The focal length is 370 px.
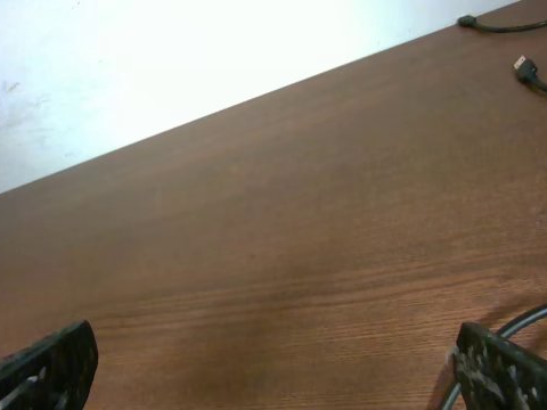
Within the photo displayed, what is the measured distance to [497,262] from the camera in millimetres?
237

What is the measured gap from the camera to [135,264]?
40.6 cm

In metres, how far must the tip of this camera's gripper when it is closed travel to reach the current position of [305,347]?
0.168

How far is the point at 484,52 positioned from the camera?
16.83 inches

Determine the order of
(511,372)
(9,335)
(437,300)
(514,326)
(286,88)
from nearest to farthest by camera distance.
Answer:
(511,372), (514,326), (437,300), (9,335), (286,88)

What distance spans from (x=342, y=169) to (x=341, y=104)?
0.458 ft

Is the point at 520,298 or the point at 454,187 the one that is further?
the point at 454,187

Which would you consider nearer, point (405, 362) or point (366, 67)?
point (405, 362)

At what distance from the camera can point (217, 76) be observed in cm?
60.0

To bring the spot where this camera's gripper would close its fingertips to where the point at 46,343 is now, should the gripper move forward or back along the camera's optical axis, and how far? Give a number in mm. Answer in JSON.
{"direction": "back", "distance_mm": 17}

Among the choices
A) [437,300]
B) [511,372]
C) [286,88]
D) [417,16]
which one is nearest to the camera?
[511,372]

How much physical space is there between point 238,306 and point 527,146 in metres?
0.269

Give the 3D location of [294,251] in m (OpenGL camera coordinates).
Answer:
(0.018, -0.040, -0.321)

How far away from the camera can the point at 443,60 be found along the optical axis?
17.79 inches

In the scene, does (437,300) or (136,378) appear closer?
(437,300)

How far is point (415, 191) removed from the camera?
312 mm

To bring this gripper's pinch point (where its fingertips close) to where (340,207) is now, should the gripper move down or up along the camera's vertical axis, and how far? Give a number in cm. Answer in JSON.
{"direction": "up", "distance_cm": 3.2}

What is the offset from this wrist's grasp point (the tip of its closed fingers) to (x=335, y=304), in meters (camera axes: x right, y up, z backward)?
(0.044, -0.037, -0.169)

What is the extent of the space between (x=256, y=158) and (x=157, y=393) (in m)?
0.283

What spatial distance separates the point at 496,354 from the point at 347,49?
54.8 cm

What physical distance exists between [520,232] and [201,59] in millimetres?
505

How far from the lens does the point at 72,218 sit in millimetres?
570

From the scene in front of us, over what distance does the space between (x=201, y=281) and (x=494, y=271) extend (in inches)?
9.27

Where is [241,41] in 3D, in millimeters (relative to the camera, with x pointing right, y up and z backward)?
(-49, 248, -559)

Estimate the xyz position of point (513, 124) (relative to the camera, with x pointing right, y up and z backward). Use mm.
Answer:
(212, 71, -322)

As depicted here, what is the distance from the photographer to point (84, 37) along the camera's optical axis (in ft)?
1.887

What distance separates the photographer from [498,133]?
322mm
